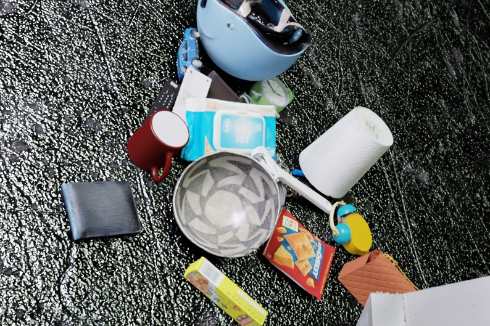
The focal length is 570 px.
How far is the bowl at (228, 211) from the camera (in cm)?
95.9
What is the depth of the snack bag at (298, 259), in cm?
106.5
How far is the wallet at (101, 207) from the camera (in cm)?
85.2
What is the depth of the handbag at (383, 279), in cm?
112.5
